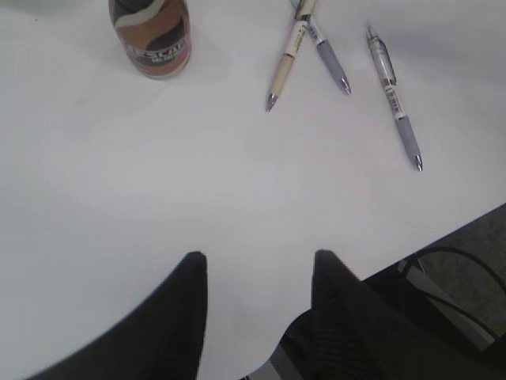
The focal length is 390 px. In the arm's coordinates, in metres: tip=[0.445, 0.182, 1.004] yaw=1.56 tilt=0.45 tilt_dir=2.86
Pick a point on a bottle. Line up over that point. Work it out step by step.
Bottle: pixel (152, 28)
Where the gripper would land: (222, 228)
Offset right in the image ≈ -0.056 m
Offset up in the image ≈ 0.143 m
Image right, in the arm's axes = (cos(yaw), sin(yaw)) = (cos(1.56), sin(1.56)) = (0.011, 1.000)
Image up, in the arm's axes = (-sin(yaw), cos(yaw)) = (-1.000, 0.011)
Move = offset right × image right + offset up × image up = -0.056 × (0.011, 1.000) + 0.143 × (-1.000, 0.011) = (-0.144, -0.054) m
Goal = tip + move = (0.445, 0.182) + (-0.144, -0.054) = (0.301, 0.128) m
Length of the move = √((-0.144)² + (-0.054)²) = 0.154 m
Lined up before the move (within 0.02 m)? 0.154 ≥ 0.02, so no
